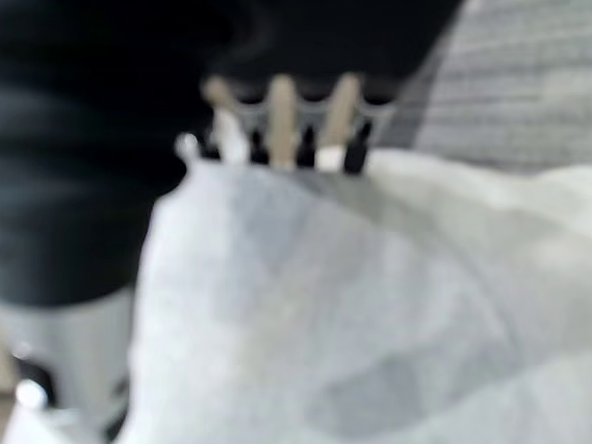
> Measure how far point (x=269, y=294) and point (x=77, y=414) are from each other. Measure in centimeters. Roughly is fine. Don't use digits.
Six centimetres
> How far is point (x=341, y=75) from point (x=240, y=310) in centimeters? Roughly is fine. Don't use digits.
Eight centimetres
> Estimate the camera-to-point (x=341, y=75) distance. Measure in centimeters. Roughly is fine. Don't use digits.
Nine centimetres
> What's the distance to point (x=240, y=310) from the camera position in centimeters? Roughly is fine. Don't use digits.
Eleven centimetres
